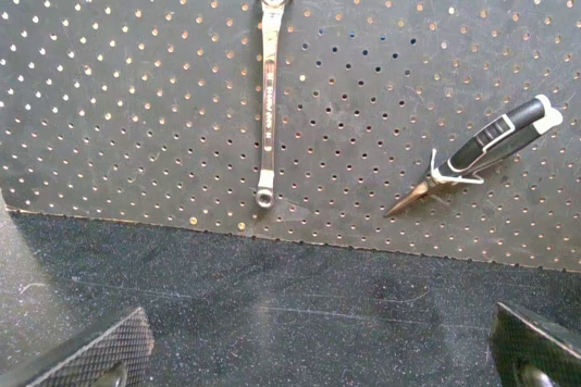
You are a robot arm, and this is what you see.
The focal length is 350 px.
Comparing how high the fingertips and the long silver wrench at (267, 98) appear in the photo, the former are lower.
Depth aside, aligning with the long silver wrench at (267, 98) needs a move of 5.5 centimeters left and 1.2 centimeters up.
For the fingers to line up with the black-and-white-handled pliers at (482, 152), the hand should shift 12.3 centimeters right.
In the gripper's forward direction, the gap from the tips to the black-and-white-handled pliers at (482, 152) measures 20.4 centimeters.
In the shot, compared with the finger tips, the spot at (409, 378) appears lower.
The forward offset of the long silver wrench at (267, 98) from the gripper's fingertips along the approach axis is 24.5 centimeters.
